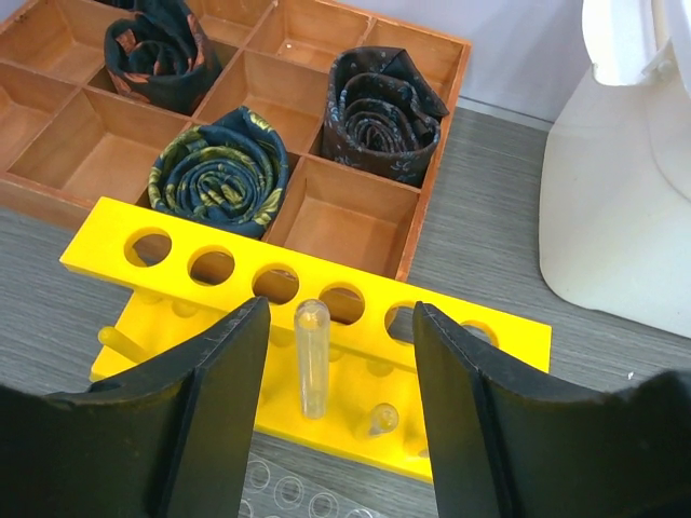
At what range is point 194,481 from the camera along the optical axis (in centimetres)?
7.8

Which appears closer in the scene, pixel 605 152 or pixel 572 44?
pixel 605 152

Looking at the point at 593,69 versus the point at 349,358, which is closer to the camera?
the point at 593,69

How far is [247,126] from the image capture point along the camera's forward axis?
0.271 m

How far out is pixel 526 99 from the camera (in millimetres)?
404

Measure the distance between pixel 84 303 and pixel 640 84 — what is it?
0.341m

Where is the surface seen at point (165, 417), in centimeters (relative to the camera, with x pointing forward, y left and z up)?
(6.4, 2.8, -2.4)

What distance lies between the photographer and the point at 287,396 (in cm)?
24.7

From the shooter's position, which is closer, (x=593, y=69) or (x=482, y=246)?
(x=593, y=69)

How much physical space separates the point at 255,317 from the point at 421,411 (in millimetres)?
160

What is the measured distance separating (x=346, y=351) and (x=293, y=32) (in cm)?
33.0

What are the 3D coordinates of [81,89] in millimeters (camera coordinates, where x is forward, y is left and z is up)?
(294, 186, 121)

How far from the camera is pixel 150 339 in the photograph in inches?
9.98

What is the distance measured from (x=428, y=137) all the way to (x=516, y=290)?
0.420 ft

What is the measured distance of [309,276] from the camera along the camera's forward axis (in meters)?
0.198

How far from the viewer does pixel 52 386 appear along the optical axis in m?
0.250

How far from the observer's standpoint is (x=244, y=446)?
0.115 meters

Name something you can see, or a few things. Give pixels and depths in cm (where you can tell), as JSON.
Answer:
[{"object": "tube", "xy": [312, 362]}, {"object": "rack", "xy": [507, 338], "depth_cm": 19.3}]
